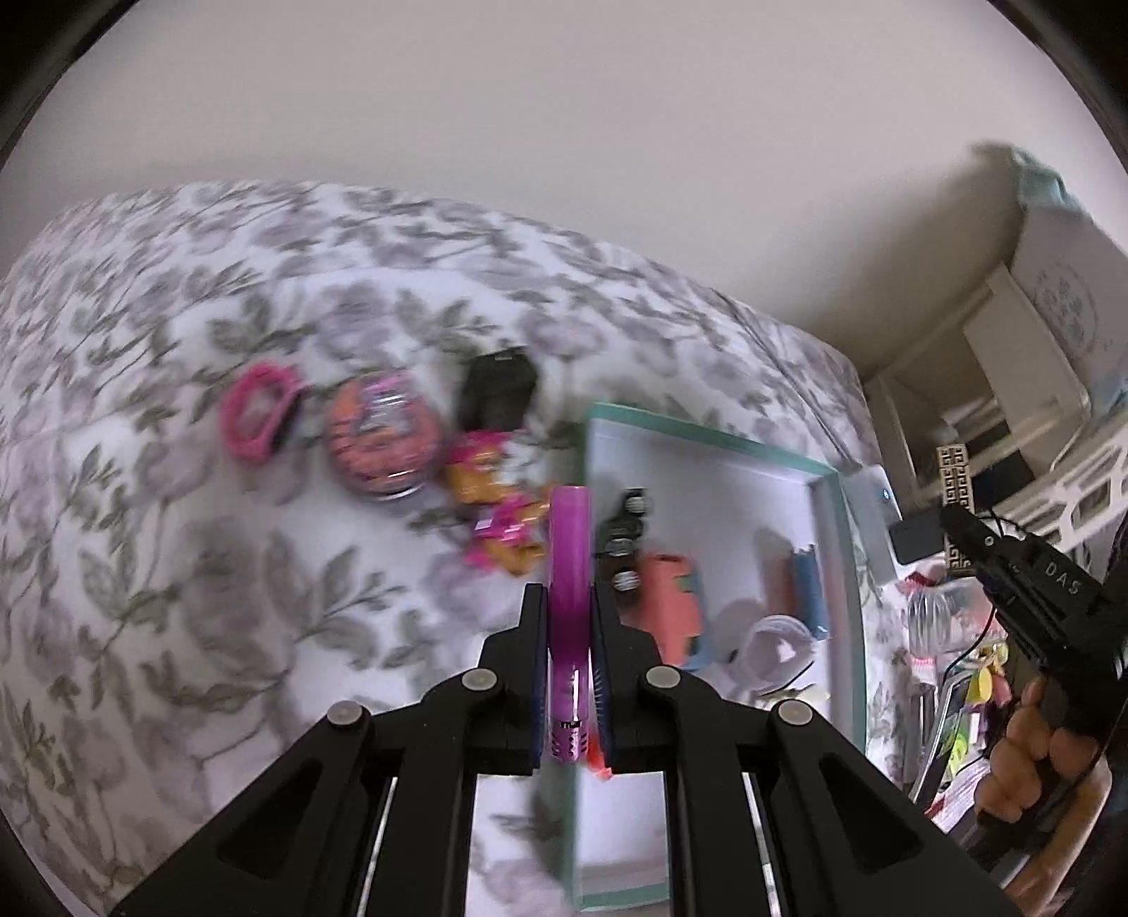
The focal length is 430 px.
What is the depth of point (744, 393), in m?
0.356
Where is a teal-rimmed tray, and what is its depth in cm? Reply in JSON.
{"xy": [832, 490], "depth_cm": 31.6}
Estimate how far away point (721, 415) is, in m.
0.335
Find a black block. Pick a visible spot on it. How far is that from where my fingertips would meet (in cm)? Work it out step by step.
Where the fingertips would meet: at (561, 597), depth: about 13.1 cm
Black block: at (498, 392), depth: about 21.9 cm
Forward = object depth - fingertip depth = 21.9 - 13.1 = 8.8 cm
Right of the fingertips: about -3.3 cm
Down from the fingertips: about -8.2 cm
Total distance = sqrt(forward^2 + right^2 + down^2) = sqrt(8.8^2 + (-3.3)^2 + (-8.2)^2) = 12.5 cm
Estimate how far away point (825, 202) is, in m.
0.319
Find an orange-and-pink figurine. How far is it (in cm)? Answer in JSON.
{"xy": [498, 514], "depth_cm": 21.8}
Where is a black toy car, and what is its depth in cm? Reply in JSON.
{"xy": [624, 537], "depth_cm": 22.6}
